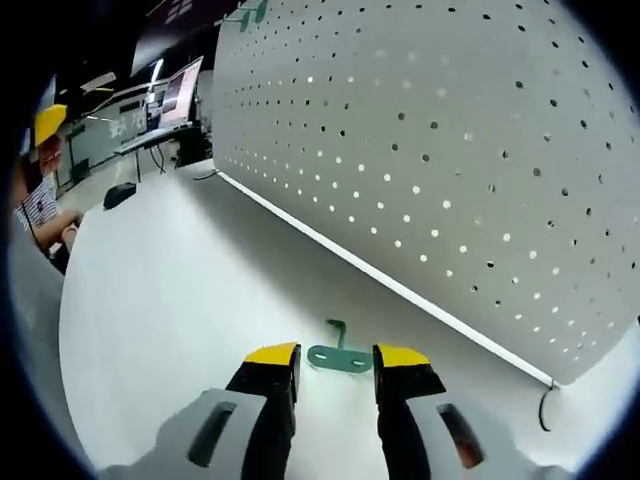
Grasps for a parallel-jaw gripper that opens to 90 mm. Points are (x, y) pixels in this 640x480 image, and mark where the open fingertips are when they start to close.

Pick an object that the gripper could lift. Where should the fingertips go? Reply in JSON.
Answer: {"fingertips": [[335, 382], [342, 341]]}

